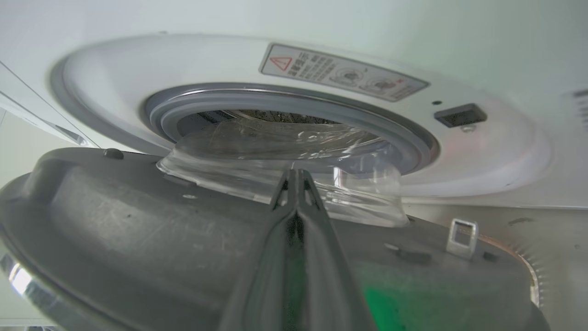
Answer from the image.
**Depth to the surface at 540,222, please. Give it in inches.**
Depth: 16.3in.

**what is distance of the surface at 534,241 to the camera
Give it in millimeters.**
About 419mm.

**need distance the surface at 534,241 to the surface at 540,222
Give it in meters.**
approx 0.039m

